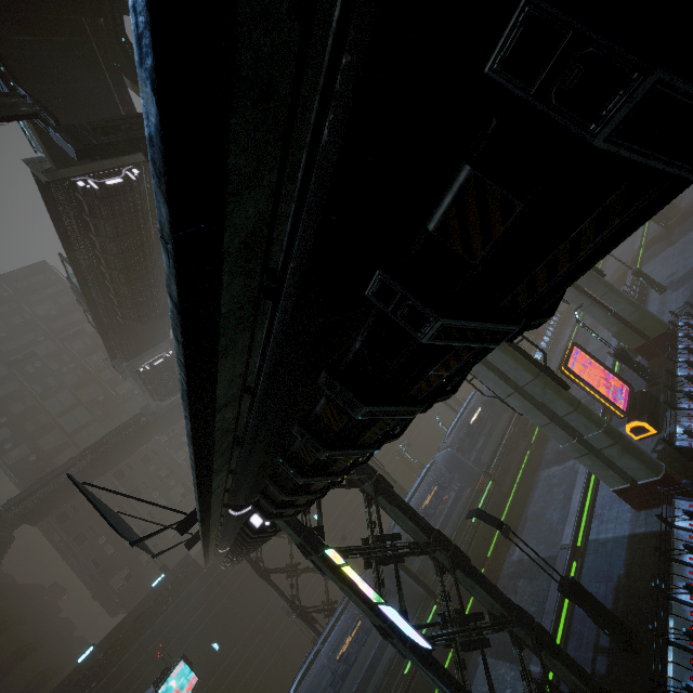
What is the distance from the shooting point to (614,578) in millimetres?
12516

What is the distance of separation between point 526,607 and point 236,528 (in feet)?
46.4

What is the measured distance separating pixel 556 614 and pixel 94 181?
29.1 m

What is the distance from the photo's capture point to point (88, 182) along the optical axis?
698 inches

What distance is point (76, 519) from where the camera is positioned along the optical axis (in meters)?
36.5

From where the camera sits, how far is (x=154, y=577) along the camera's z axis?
121ft

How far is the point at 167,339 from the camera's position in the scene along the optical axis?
3338 centimetres

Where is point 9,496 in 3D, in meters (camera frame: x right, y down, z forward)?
(-69.72, 31.00, 71.62)

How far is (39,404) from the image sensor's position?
42.5m

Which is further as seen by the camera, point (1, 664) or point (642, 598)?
point (1, 664)

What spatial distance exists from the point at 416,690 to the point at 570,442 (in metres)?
13.2

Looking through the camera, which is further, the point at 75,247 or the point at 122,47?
the point at 75,247

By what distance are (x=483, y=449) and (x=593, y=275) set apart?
14.6 meters

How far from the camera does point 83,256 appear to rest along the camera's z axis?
69.6 feet

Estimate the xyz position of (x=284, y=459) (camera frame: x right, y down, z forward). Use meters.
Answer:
(-0.96, 1.74, 5.33)

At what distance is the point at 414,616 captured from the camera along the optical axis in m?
17.6

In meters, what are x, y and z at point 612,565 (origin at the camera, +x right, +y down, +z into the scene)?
(9.94, 8.20, 12.95)

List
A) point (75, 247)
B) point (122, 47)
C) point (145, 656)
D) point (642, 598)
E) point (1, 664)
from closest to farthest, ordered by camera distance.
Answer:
point (642, 598) → point (122, 47) → point (75, 247) → point (145, 656) → point (1, 664)

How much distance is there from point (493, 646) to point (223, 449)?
59.8ft

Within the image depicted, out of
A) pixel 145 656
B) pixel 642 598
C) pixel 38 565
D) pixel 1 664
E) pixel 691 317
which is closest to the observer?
pixel 642 598

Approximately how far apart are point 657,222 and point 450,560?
1614 inches

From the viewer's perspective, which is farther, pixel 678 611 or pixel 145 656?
pixel 145 656

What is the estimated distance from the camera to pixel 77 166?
17.5 metres
